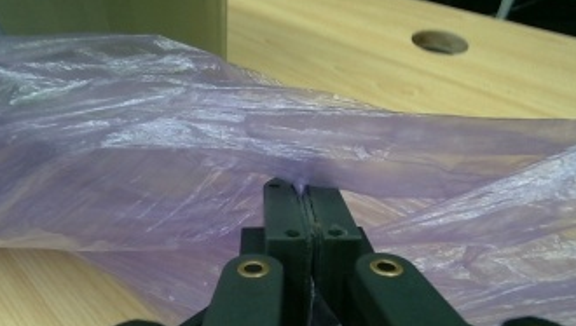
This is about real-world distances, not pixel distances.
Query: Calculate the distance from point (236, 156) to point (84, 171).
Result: It comes to 5.1 cm.
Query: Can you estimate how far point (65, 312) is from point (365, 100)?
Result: Looks like 22.8 cm.
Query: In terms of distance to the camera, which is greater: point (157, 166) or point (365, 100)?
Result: The more distant is point (365, 100).
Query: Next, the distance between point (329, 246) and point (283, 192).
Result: ~2.5 cm
